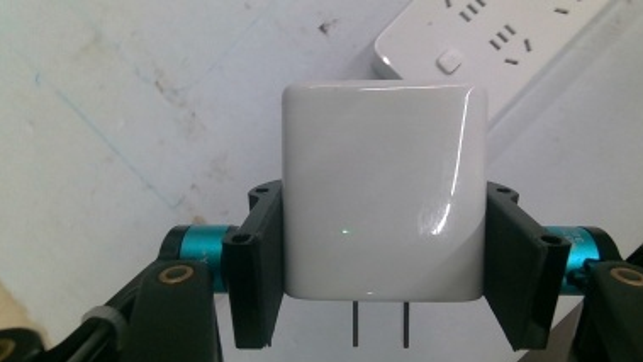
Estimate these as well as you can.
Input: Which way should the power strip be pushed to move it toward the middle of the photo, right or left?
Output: Left.
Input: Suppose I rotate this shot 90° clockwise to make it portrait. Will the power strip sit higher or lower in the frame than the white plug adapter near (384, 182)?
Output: Lower.
